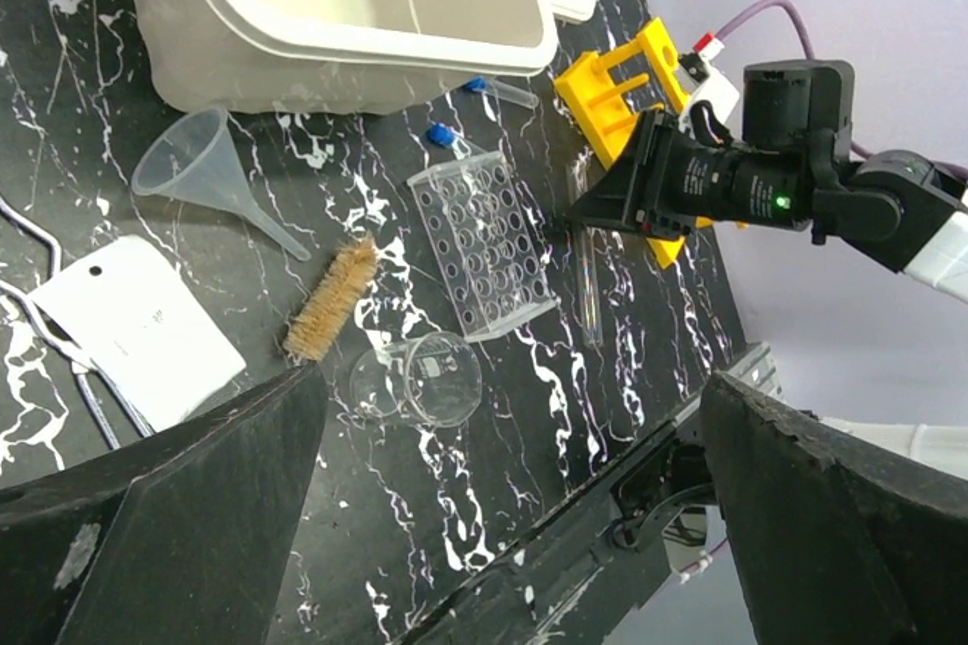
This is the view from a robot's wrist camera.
### Sweeping left in the camera image, does the gripper travel toward or away from the funnel at x=206, y=178?
toward

### Reading the picture as a north-up map, is the funnel at x=206, y=178 further north than the brush at x=319, y=322?
yes

